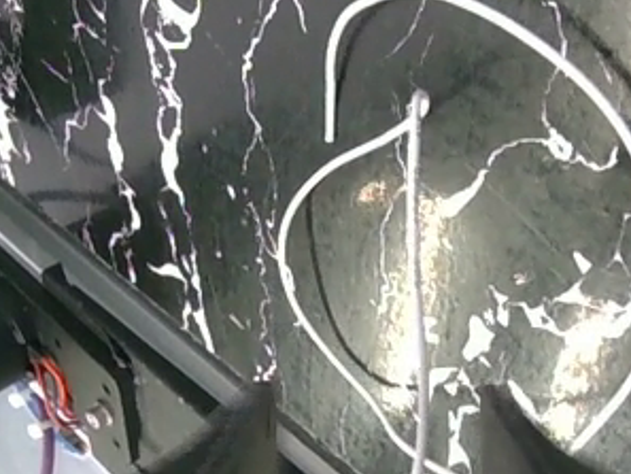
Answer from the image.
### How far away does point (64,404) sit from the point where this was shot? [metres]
I'd say 0.437m.

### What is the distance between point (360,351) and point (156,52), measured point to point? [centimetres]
About 10.7cm apart.

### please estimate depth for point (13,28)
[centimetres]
Its depth is about 32.0cm.

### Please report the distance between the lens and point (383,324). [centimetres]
Roughly 23.0cm from the viewpoint.

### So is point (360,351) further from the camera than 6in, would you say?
Yes

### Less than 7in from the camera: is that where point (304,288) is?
No

